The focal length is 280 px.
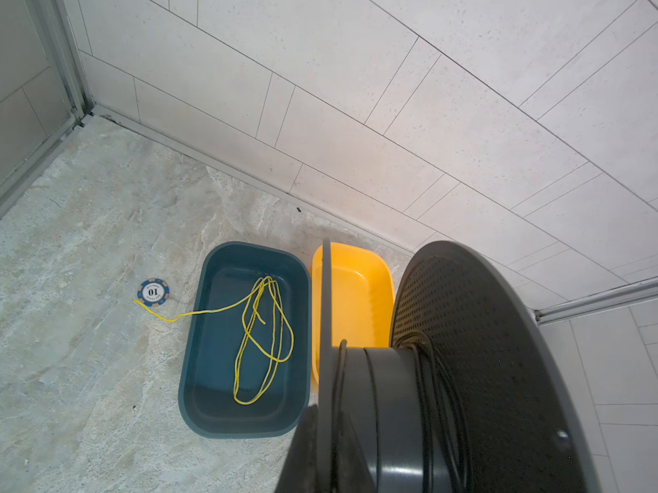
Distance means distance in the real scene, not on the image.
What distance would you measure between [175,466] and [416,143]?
0.561 metres

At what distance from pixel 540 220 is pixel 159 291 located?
703 mm

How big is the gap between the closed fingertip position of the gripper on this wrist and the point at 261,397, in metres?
0.347

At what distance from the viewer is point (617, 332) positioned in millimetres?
672

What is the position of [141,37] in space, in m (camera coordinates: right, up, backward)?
(-0.277, 0.288, -0.413)

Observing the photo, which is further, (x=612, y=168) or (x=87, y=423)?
(x=612, y=168)

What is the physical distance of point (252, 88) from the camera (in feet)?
1.473

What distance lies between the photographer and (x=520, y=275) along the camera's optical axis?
715 mm

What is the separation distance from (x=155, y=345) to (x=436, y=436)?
38.4 centimetres

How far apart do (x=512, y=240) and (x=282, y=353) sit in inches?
21.43

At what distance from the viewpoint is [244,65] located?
0.423 m

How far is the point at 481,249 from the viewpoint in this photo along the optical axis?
2.185 feet

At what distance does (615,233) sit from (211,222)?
773 mm

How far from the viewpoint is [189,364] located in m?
0.335

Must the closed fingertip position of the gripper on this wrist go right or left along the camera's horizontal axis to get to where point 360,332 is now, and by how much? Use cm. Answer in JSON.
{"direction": "right", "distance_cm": 6.1}

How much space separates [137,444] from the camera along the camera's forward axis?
0.314 m

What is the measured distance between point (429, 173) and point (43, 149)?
25.53 inches

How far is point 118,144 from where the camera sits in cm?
47.0

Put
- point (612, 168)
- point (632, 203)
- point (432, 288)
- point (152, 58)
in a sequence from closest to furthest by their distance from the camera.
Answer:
point (432, 288)
point (152, 58)
point (612, 168)
point (632, 203)

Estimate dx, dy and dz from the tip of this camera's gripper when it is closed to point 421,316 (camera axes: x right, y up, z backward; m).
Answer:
(0.056, 0.019, -0.063)

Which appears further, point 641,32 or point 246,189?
point 246,189

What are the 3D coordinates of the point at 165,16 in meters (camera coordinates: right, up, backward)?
(-0.226, 0.295, -0.388)

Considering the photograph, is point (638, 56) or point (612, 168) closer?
point (638, 56)

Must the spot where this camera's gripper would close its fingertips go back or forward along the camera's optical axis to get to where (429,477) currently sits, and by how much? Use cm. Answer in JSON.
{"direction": "forward", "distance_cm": 1.9}

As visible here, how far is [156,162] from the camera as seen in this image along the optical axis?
0.486 m

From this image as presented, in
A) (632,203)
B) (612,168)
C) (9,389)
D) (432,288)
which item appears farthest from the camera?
(632,203)

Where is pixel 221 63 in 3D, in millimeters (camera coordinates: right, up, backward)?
(-164, 258, -425)
